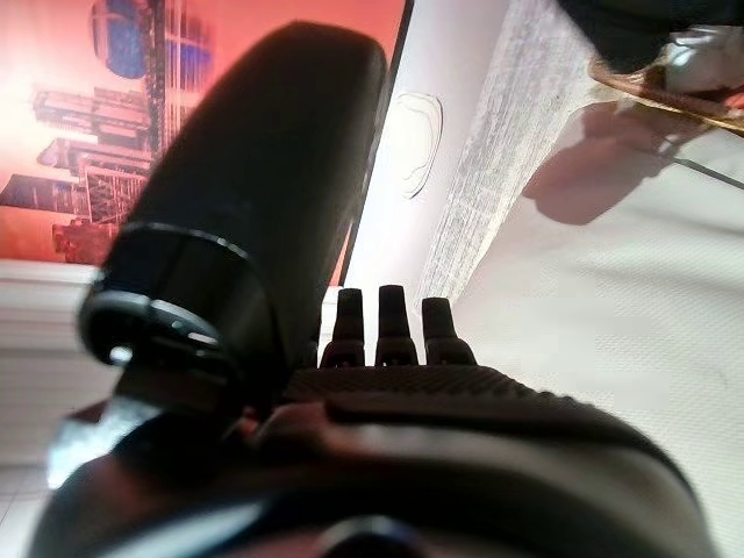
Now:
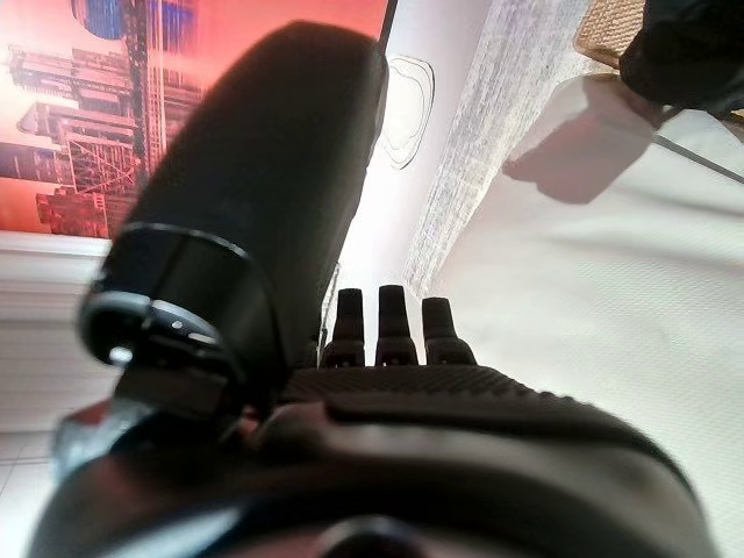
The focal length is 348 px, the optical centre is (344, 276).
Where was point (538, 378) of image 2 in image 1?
hidden
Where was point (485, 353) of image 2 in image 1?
hidden
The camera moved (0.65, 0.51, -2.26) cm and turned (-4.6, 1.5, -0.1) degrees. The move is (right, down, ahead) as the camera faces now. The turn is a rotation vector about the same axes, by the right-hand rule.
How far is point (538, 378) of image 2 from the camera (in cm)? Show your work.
Match in image 1: hidden, so can't triangulate
Depth by eye: about 33.7 cm
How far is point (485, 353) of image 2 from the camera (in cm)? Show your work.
Match in image 1: hidden, so can't triangulate
Depth by eye: about 38.3 cm
